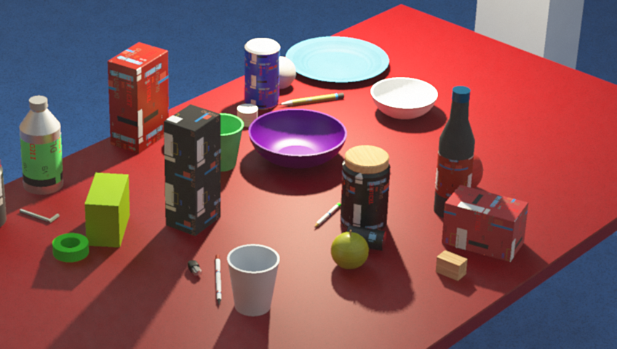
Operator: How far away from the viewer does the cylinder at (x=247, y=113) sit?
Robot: Roughly 3.0 m.
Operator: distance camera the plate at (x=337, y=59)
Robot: Roughly 3.2 m.
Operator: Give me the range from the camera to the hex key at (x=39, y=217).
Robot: Roughly 2.7 m.
